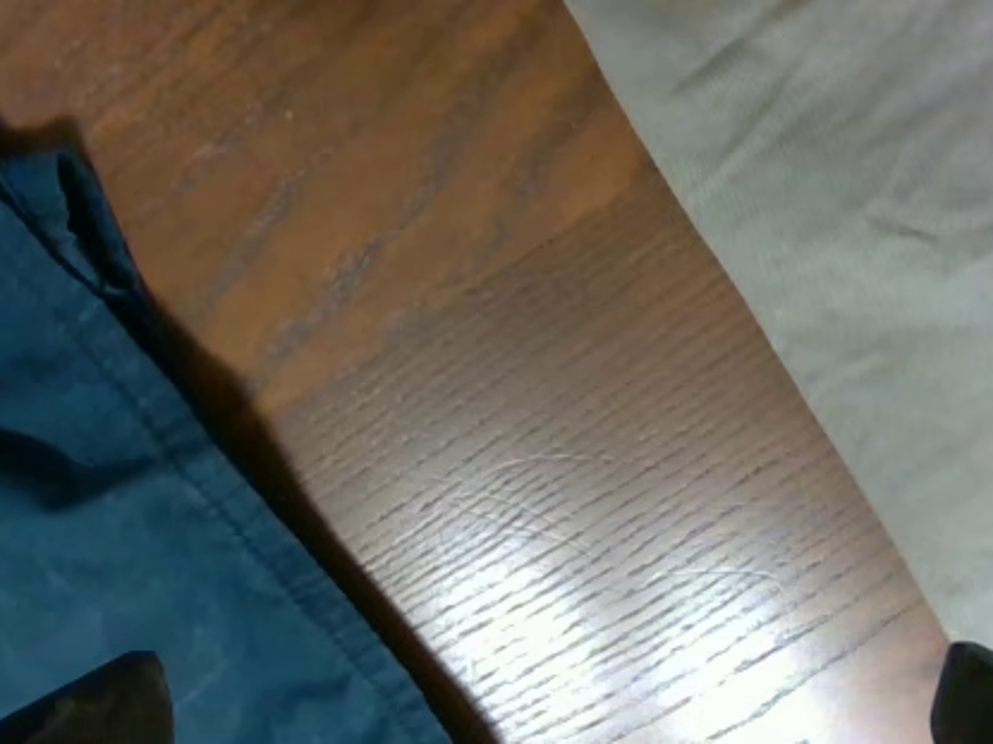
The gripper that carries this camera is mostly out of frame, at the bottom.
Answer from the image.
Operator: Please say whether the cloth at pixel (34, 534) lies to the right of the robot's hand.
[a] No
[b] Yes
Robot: [a] No
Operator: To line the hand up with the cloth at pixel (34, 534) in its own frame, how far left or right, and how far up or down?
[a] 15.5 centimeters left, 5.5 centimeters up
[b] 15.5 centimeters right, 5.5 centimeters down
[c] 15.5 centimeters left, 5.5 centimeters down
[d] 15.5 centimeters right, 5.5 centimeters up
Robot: [c] 15.5 centimeters left, 5.5 centimeters down
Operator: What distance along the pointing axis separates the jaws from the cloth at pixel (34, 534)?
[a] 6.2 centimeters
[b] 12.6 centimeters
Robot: [b] 12.6 centimeters
